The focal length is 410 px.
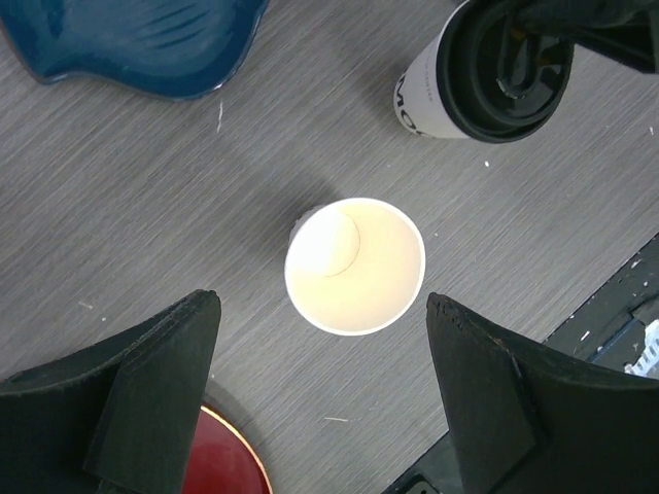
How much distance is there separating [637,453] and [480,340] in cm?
4.4

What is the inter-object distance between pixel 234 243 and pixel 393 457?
0.888 feet

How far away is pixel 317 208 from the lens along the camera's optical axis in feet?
1.09

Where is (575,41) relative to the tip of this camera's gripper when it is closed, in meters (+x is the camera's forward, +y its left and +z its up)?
(0.054, -0.128, 0.124)

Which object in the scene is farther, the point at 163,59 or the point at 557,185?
the point at 557,185

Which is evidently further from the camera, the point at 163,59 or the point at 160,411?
the point at 163,59

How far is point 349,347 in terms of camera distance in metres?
0.38

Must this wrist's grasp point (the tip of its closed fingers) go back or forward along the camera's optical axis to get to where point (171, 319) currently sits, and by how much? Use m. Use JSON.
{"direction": "back", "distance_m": 0.039}

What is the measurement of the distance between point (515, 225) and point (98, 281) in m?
0.38

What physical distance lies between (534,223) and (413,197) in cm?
13.2

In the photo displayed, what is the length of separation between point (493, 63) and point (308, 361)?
0.913 ft

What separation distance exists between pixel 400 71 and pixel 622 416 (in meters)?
0.34

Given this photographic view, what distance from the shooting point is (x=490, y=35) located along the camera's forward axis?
0.22m

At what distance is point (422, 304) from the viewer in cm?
38.6

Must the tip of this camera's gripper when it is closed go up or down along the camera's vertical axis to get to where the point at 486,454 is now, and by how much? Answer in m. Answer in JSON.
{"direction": "down", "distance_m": 0.030}

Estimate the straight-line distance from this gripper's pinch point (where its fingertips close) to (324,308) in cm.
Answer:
12.9

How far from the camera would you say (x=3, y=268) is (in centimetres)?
30.7

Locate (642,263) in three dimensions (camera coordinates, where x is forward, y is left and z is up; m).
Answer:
(0.431, -0.336, -0.016)

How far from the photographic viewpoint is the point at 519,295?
1.334 ft

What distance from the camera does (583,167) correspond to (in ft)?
1.30

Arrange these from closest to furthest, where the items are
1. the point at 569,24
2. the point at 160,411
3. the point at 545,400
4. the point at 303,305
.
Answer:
the point at 545,400 → the point at 160,411 → the point at 569,24 → the point at 303,305

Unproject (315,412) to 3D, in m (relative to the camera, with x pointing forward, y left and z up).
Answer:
(0.383, 0.014, -0.155)

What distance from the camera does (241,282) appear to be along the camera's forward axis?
347 mm

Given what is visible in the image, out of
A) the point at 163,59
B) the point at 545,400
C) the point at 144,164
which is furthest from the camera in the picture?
the point at 144,164

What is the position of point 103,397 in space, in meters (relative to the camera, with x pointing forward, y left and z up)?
(0.072, 0.041, -0.027)

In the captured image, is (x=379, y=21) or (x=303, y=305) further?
(x=379, y=21)

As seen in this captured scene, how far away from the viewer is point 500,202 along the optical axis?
384 mm
